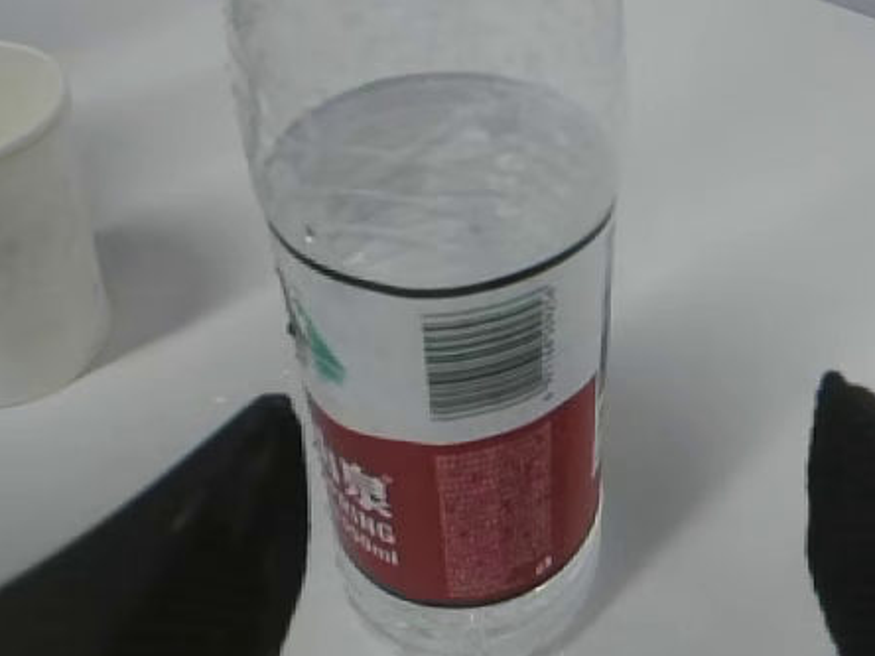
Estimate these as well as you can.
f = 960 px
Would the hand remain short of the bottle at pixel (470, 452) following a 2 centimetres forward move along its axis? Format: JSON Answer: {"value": true}
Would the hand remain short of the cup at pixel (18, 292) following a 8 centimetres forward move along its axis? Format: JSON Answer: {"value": true}
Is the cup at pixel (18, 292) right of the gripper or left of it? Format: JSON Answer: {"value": "left"}
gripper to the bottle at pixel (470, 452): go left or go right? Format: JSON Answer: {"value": "left"}
